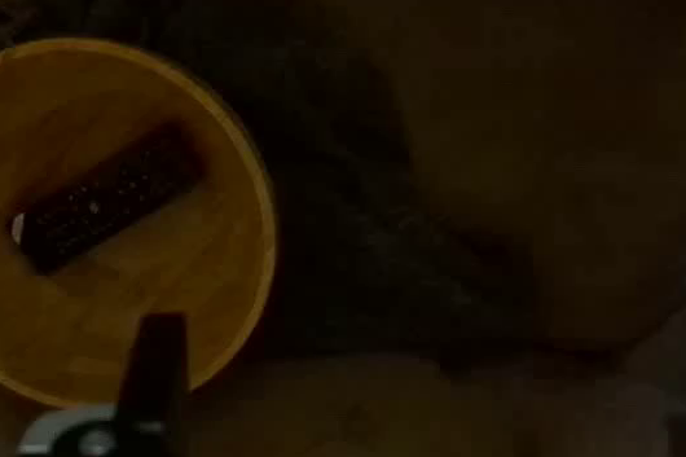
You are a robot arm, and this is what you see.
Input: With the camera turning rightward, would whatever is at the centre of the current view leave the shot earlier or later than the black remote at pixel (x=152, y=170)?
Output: later
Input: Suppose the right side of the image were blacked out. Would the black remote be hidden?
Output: no
